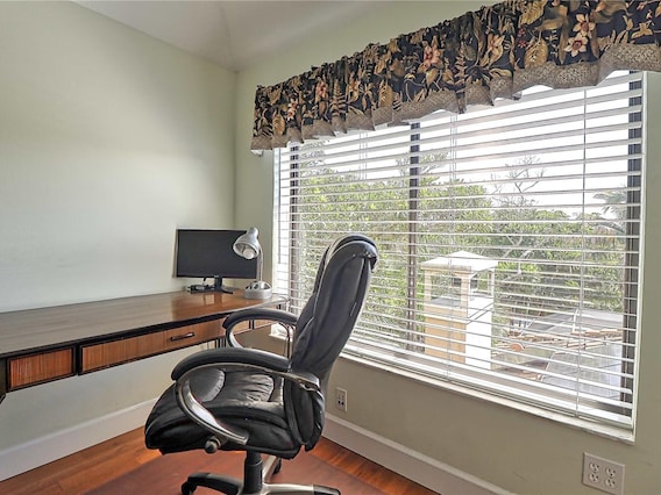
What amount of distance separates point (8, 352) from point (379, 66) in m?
1.82

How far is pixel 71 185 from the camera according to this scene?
1.90 m

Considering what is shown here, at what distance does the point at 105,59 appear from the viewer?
2008mm

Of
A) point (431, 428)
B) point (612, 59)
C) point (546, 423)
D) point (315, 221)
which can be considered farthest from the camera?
point (315, 221)

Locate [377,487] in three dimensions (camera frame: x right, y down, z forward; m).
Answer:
(0.22, 1.11, 1.69)

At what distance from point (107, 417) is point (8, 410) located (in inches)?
17.9

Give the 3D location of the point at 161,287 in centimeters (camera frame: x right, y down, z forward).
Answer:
(-105, 25, 230)

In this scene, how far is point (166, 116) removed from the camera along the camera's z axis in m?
2.28

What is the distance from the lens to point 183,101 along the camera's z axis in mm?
2358

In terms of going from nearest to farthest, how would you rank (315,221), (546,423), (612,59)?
(612,59)
(546,423)
(315,221)

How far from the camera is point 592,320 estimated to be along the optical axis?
4.40ft

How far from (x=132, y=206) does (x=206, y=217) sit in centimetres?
48

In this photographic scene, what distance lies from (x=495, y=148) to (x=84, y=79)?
81.3 inches

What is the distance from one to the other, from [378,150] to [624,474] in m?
1.66

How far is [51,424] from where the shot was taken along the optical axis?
188 cm

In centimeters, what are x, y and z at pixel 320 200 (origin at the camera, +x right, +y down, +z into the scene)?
(-6, -29, 225)

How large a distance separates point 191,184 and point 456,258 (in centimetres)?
173

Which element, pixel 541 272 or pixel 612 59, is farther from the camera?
pixel 541 272

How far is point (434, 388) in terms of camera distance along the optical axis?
5.48ft

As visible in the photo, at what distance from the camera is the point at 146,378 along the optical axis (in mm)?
2255

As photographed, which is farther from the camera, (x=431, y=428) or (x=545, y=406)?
(x=431, y=428)

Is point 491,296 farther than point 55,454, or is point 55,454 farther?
point 55,454

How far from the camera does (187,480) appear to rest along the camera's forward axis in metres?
1.60
